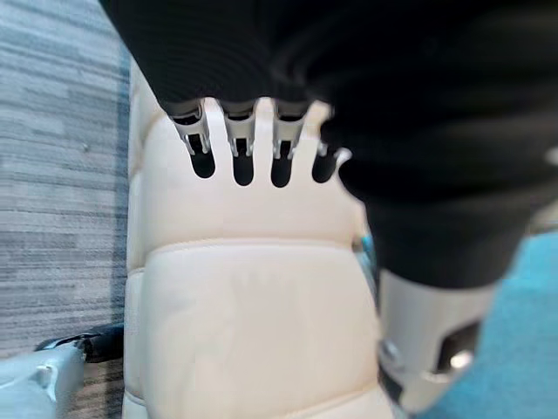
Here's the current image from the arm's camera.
### Depth to the spot at <320, 146>, please. [centimetres]
That's 14.1 centimetres.

### i need the depth for the spot at <316, 115>
[centimetres]
Maybe 45.3 centimetres.

### What's nearer the camera in this picture, the spot at <183, 45> or the spot at <271, 91>?
The spot at <183, 45> is nearer the lens.

### The spot at <390, 163> is how far from the camera? [centimetres]
Close to 5.9 centimetres.

### So how far away from us is the spot at <135, 30> in this picture? [centimetres]
It's about 6.8 centimetres away.

